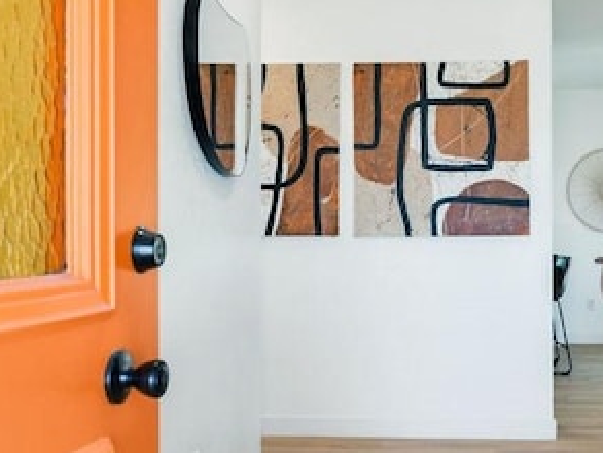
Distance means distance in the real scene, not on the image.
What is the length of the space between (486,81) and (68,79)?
3153 mm

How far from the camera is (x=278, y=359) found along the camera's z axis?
12.6 ft

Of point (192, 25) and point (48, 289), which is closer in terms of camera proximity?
point (48, 289)

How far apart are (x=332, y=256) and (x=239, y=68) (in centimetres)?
148

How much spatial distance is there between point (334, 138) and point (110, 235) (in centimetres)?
302

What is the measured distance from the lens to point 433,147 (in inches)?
147

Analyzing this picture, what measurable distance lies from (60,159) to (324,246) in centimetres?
304

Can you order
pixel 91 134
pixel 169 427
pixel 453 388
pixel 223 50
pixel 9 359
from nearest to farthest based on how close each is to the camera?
pixel 9 359 → pixel 91 134 → pixel 169 427 → pixel 223 50 → pixel 453 388

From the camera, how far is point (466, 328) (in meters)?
3.73

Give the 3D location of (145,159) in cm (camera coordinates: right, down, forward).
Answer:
(-20, -9, 98)

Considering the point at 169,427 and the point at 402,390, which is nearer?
the point at 169,427

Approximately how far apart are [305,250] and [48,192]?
3.05 meters

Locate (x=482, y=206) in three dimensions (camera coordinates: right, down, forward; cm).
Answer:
(96, -10, 370)

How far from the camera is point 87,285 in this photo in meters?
0.83

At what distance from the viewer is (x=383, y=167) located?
378cm

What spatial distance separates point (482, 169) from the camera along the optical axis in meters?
3.69

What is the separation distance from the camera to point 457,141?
371 cm

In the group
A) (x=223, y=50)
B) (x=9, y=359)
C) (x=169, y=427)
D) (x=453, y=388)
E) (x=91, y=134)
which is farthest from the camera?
(x=453, y=388)

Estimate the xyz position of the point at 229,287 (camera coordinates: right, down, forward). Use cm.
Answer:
(-24, 21, 254)

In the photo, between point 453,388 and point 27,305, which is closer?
point 27,305

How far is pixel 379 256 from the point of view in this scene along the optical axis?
3814 millimetres

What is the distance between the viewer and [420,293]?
3780mm

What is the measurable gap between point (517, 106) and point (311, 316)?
1.55 m
